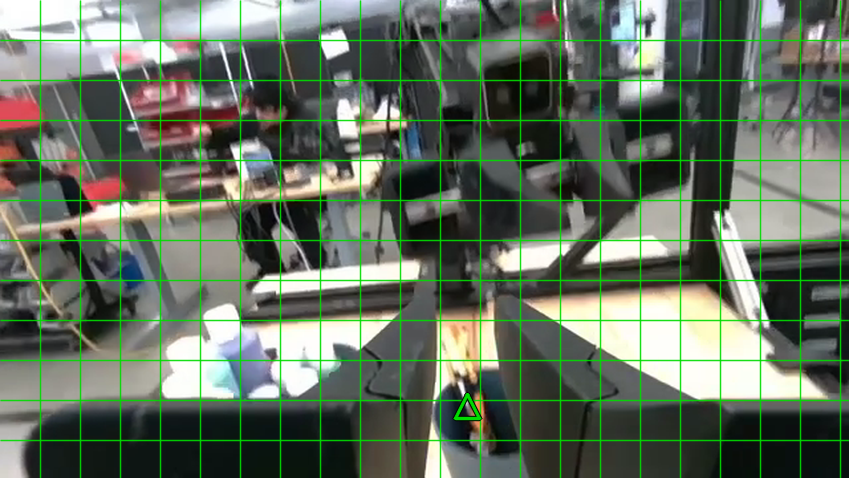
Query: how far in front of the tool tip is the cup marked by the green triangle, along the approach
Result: 152 millimeters
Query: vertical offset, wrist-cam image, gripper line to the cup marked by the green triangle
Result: down: 160 millimeters
